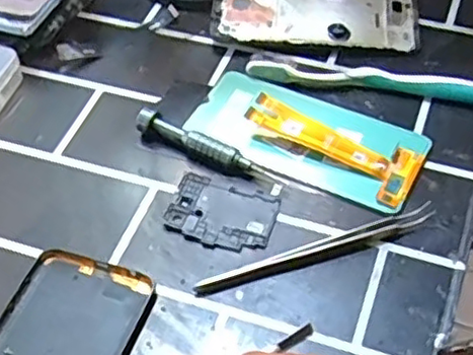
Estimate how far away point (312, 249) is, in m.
0.40
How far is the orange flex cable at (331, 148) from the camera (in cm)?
44.5
